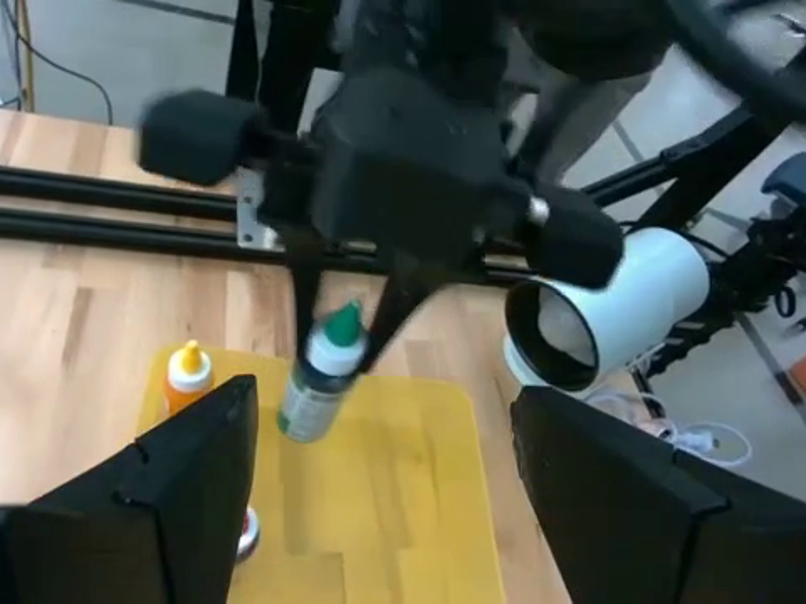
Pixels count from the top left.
The axial distance from the jaws to the bottle at (324, 369) is five inches.
To bring the tool in line with the bottle at (324, 369), nudge it left.
